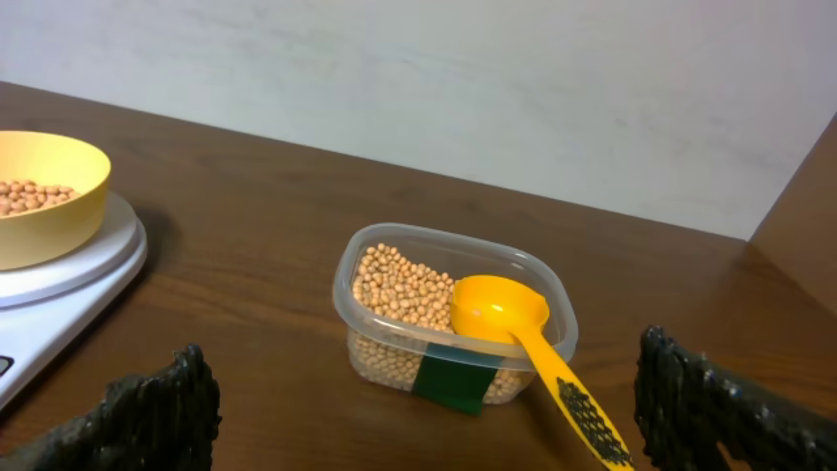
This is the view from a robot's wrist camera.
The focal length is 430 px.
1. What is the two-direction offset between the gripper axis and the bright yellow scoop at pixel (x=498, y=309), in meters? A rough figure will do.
right: 0.06 and down: 0.09
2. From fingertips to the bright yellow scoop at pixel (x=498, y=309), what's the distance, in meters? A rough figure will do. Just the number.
0.20
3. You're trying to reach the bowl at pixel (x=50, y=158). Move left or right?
left
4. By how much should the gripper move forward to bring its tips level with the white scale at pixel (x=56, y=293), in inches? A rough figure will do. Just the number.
6
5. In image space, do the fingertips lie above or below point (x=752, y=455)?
above
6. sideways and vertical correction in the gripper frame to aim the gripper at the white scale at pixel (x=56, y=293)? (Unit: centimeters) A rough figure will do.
left: 23 and down: 7
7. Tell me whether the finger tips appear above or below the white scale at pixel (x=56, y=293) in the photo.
below
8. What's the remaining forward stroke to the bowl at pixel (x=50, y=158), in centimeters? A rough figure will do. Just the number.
23
